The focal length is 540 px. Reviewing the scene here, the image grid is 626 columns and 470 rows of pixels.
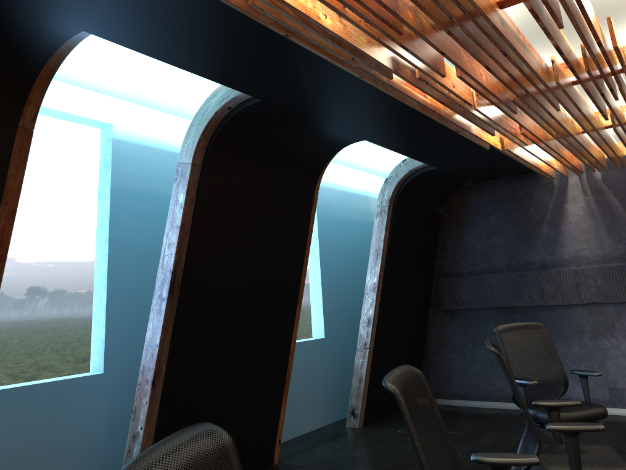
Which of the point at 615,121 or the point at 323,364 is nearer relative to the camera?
the point at 615,121

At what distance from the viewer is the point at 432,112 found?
4291 millimetres

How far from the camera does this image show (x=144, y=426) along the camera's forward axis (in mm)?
4349

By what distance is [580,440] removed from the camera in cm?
590

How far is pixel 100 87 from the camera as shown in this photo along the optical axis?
4.85m

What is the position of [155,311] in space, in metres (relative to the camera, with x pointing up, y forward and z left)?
(-0.59, 4.38, 1.23)

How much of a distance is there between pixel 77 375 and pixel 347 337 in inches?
159

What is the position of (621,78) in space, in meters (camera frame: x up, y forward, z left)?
(1.18, 3.97, -2.34)

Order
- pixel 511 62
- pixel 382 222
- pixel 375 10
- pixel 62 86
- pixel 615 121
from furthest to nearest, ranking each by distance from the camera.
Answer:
pixel 382 222 → pixel 615 121 → pixel 62 86 → pixel 511 62 → pixel 375 10

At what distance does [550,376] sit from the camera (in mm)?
5000

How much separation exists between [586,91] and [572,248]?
3.77 m

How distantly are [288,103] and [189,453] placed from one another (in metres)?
3.10

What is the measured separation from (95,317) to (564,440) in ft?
12.4

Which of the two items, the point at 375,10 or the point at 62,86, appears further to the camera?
the point at 62,86

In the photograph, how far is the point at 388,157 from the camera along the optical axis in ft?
26.6

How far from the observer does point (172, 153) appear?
5.66m

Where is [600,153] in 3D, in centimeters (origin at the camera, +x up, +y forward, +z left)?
(100, 659, -354)

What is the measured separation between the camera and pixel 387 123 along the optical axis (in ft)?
15.7

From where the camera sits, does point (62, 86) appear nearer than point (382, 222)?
Yes

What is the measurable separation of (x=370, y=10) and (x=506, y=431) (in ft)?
17.8

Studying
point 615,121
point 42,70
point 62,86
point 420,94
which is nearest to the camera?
point 42,70

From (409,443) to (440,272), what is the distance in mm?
2758

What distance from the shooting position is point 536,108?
14.2ft
